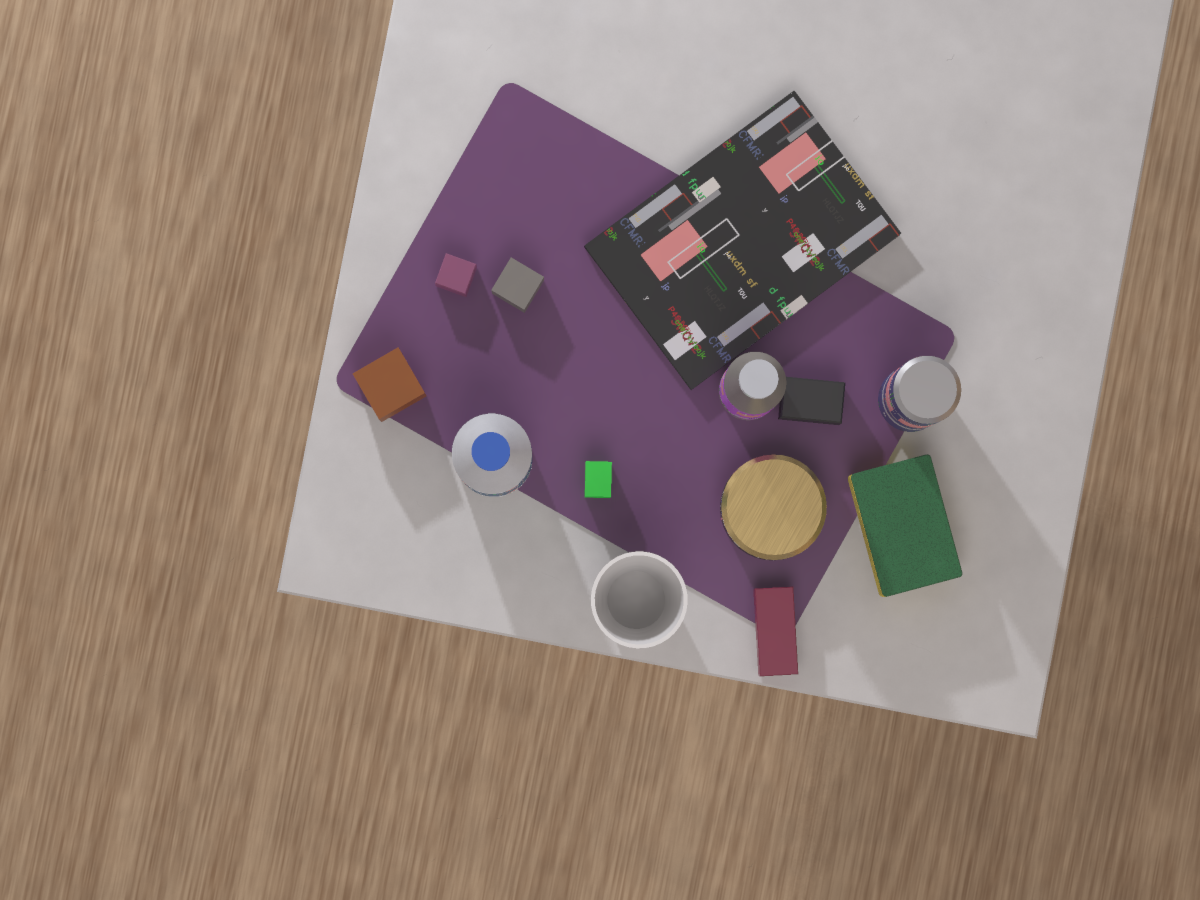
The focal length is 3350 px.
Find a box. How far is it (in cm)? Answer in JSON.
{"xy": [775, 631], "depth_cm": 270.1}
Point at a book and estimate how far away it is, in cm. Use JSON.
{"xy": [742, 240], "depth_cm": 272.4}
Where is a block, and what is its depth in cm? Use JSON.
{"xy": [598, 479], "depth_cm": 269.6}
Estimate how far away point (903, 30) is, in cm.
275.0
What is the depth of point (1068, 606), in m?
3.390
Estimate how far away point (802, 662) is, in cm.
272.6
